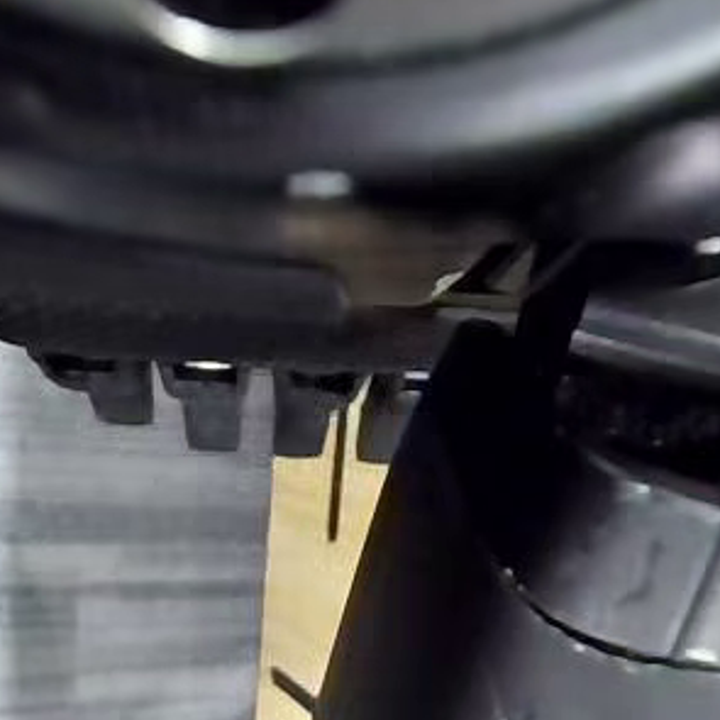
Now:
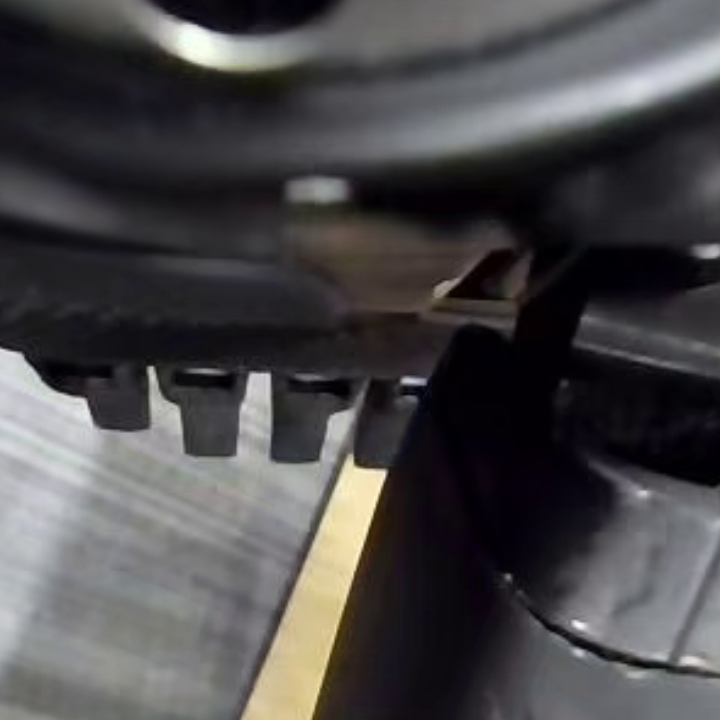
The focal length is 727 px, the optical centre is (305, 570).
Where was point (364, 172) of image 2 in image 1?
on the gripper
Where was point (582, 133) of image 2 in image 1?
on the gripper
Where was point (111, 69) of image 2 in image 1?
on the gripper
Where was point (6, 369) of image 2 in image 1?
out of view
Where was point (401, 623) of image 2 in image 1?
on the gripper
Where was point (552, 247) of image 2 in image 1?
on the gripper
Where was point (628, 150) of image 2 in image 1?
on the gripper
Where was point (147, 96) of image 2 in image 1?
on the gripper
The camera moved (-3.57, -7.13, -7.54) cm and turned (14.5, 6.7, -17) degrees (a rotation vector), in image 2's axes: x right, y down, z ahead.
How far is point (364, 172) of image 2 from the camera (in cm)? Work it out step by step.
Match in image 1: it moves with the camera, so can't triangulate
Depth ≈ 4.3 cm
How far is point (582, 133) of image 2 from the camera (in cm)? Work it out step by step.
Match in image 1: it moves with the camera, so can't triangulate
Depth ≈ 4.0 cm
